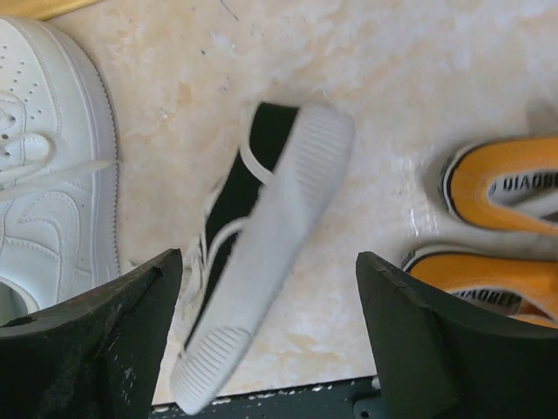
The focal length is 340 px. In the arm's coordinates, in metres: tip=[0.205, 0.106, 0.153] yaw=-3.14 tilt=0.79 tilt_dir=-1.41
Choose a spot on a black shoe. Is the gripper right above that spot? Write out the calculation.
Black shoe: at (261, 253)
Going straight down, the gripper lands at: (288, 236)
Error right in the picture: about -0.015 m
Error up in the picture: about -0.011 m
Picture right, in the arm's axes = (cos(yaw), sin(yaw)) = (cos(-3.14), sin(-3.14)) = (-1.000, -0.002)
Picture up, in the arm's axes = (-sin(yaw), cos(yaw)) = (0.002, -1.000)
Move = error right * picture right + error up * picture up = -0.015 * (-1.000, -0.002) + (-0.011) * (0.002, -1.000) = (0.015, 0.011) m
Goal = tip + move = (0.205, 0.106) + (0.015, 0.011) = (0.220, 0.117) m
Distance to move = sqrt(0.015^2 + 0.011^2) = 0.019 m
Lined up (within 0.02 m)? 0.019 < 0.02, so yes
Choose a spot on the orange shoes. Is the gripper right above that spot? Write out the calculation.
Orange shoes: at (501, 188)
Going straight down, the gripper lands at: (288, 236)
Error right in the picture: about 0.147 m
Error up in the picture: about 0.030 m
Picture right, in the arm's axes = (cos(yaw), sin(yaw)) = (cos(-3.14), sin(-3.14)) = (-1.000, -0.002)
Picture up, in the arm's axes = (-sin(yaw), cos(yaw)) = (0.002, -1.000)
Move = error right * picture right + error up * picture up = 0.147 * (-1.000, -0.002) + 0.030 * (0.002, -1.000) = (-0.147, -0.030) m
Goal = tip + move = (0.205, 0.106) + (-0.147, -0.030) = (0.058, 0.076) m
Distance to move = sqrt((-0.147)^2 + (-0.030)^2) = 0.150 m
Lined up (within 0.02 m)? 0.150 >= 0.02, so no
